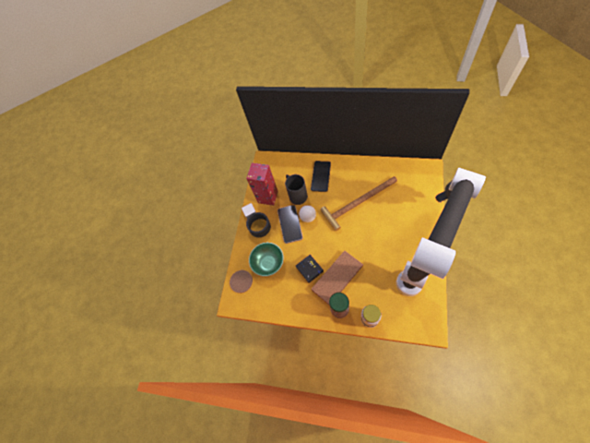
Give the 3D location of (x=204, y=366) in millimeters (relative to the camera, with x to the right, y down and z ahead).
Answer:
(-535, 856, 2032)

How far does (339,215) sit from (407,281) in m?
0.380

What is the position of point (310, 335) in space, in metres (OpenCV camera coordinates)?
(0.090, 0.670, 2.029)

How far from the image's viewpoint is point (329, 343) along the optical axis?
1.996 metres

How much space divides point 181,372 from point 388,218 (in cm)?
153.6

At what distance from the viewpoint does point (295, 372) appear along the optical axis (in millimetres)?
1955

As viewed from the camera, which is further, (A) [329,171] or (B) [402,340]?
(A) [329,171]

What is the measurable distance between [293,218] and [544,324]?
5.151 ft

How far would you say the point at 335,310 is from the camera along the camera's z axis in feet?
3.661

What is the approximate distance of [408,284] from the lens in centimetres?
116.3

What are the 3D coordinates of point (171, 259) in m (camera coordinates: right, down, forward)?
(-0.841, 0.262, 2.357)

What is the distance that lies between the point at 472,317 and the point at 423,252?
4.904ft

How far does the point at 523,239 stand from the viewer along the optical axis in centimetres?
210.4

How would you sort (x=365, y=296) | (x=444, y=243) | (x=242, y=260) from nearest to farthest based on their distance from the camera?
(x=444, y=243)
(x=365, y=296)
(x=242, y=260)

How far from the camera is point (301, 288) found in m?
1.283

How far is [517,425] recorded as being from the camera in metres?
1.719

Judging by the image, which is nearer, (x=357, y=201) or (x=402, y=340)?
(x=402, y=340)

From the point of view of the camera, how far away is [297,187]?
1456mm

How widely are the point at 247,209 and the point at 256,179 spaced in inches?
6.88

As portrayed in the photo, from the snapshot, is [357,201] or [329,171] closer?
[357,201]

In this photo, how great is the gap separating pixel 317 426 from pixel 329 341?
43.9 cm

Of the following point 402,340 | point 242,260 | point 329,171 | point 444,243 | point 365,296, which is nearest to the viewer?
point 444,243

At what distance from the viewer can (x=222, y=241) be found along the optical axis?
2.366 m
